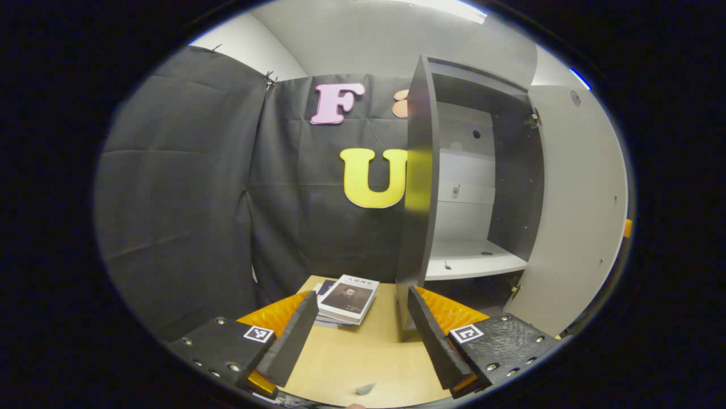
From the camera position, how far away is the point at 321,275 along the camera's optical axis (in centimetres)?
108.9

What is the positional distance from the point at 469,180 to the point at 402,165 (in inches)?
16.08

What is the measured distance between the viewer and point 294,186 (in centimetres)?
105.4

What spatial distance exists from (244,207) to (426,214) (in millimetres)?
1057

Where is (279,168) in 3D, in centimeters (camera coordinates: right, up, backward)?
(-52.2, 27.7, -105.0)

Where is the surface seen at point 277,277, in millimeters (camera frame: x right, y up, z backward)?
(-587, -561, -1079)

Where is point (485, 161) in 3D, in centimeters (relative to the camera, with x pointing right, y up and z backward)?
(59.2, 24.4, -69.2)

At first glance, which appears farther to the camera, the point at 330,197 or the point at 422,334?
the point at 330,197

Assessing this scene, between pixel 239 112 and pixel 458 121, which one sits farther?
pixel 239 112

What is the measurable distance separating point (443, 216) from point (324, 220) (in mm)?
659

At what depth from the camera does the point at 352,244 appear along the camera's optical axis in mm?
1057

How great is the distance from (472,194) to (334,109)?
1.029 meters

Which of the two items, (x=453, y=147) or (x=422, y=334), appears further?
(x=453, y=147)

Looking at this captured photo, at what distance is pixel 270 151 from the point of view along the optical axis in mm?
1048

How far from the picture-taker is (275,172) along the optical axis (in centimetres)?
104.9

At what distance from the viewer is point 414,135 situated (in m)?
0.630

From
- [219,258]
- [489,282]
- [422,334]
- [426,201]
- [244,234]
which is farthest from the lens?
[244,234]

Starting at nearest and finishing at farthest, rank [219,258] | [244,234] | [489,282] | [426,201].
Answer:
[426,201] < [489,282] < [219,258] < [244,234]

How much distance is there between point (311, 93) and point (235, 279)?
1.527m

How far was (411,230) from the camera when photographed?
64.6 cm

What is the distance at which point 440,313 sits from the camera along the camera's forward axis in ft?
0.321

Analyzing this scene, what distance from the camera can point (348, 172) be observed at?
3.371 feet

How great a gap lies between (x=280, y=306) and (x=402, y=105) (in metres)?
1.305
